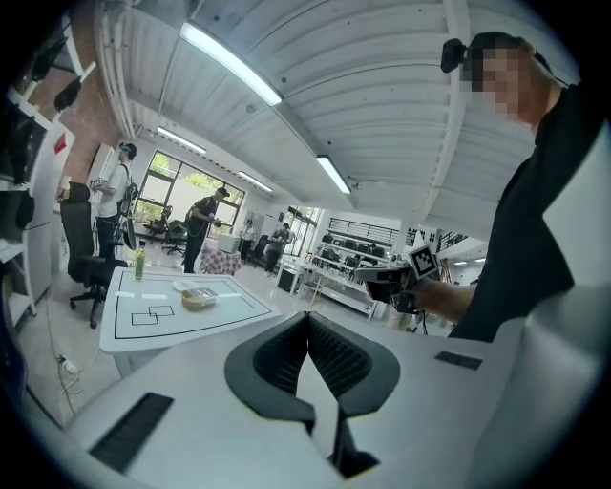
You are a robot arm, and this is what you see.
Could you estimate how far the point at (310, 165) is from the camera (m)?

3.08 metres

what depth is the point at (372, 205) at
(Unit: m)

4.10 metres

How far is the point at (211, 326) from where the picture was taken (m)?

0.51 metres

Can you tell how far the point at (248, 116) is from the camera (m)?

1.88 metres

